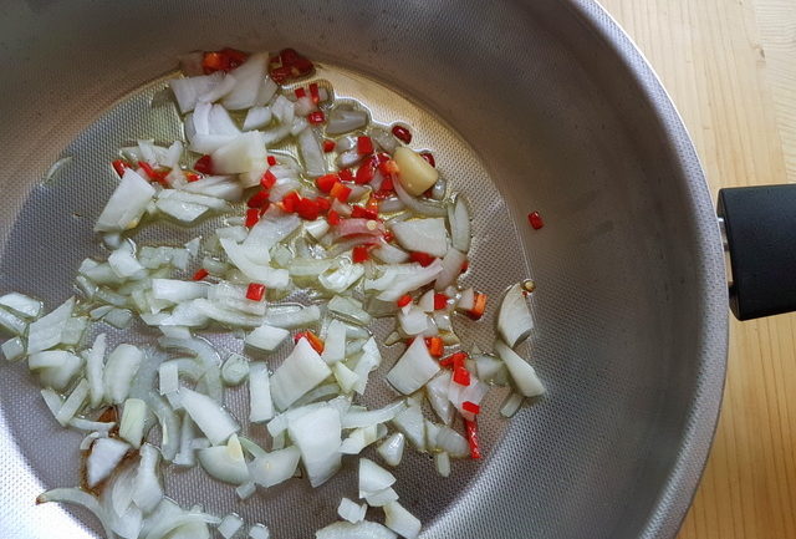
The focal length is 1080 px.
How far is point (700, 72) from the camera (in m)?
0.40
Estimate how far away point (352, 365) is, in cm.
37.9
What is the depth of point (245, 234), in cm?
38.8
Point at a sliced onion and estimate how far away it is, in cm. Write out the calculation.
Pixel: (514, 316)
Endpoints: (513, 347), (515, 284)
Apparent size = √((515 − 513)² + (347 − 284)²) = 63 px
Actual size ≈ 2.3 cm
Depth = focal length × actual size / apparent size = 1080 × 2.3 / 63 = 39.4 cm
